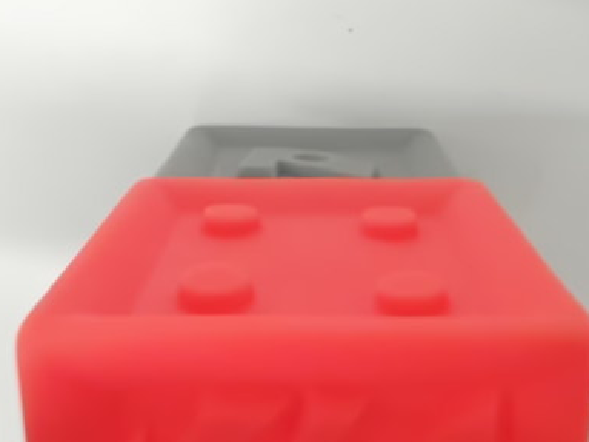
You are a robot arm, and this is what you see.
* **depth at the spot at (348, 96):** 0.17 m
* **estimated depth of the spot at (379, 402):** 0.07 m
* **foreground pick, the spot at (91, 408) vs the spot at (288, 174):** the spot at (91, 408)
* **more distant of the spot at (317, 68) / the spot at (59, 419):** the spot at (317, 68)
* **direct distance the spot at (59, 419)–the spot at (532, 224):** 0.13 m
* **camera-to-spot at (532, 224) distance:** 0.18 m
